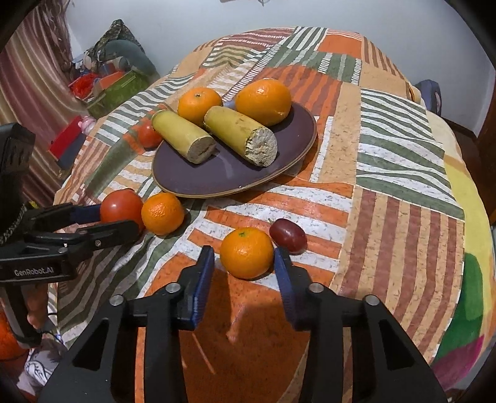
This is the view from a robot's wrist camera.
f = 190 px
the location of the orange at (x=247, y=249) relative to the patchwork cloth at (x=379, y=195), in camera left/right, up/down, forward/back: 4.3 inches to the left, 1.3 inches down and 0.7 inches back
With the plate at (x=224, y=174) as the reference, the smaller red tomato at (x=148, y=137) lies to the left in the picture.
With respect to the big red tomato at (x=121, y=205), the plate at (x=224, y=174) is positioned to the right in the frame.
For the orange at (x=247, y=249) versus the plate at (x=224, y=174) in the camera frame, the vertical direction is down.
the on-screen vertical direction for getting the orange at (x=247, y=249) to the smaller red tomato at (x=148, y=137) is up
the smaller red tomato at (x=148, y=137) is the destination; in depth from the camera, the patchwork cloth at (x=379, y=195) goes farther
the smaller red tomato at (x=148, y=137) is the destination; in depth from the camera, the big red tomato at (x=121, y=205) goes farther
